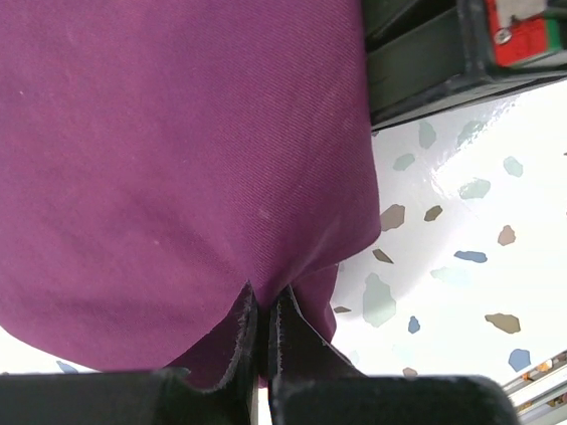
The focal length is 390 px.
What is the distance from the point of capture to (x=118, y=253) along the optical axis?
17.0 centimetres

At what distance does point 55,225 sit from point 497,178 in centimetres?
20.7

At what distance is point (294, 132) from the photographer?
4.46 inches

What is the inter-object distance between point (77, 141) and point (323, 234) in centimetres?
10.9

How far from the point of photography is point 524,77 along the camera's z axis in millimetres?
73

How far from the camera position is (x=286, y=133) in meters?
0.113

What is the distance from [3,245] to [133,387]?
0.631 ft

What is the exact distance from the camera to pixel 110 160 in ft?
0.519

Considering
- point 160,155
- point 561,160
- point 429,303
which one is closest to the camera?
point 160,155

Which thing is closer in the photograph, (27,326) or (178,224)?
(178,224)

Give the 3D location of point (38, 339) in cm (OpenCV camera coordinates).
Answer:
(-12.3, 6.4, 19.6)

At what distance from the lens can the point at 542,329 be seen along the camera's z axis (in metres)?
0.205

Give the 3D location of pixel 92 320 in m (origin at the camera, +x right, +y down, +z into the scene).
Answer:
(-0.089, 0.050, 0.182)

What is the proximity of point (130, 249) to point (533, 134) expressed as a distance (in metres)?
0.190

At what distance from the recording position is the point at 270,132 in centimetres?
11.3

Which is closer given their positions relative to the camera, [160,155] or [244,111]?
[244,111]

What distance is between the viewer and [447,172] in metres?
0.195

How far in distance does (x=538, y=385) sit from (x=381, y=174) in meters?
0.153

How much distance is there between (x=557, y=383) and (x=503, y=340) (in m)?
0.041

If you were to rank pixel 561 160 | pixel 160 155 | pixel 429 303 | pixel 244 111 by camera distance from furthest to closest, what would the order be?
pixel 429 303
pixel 561 160
pixel 160 155
pixel 244 111

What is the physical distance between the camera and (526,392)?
220mm

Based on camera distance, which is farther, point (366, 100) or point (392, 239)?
point (392, 239)

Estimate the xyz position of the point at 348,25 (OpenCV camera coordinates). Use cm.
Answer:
(1.8, -5.2, 10.9)
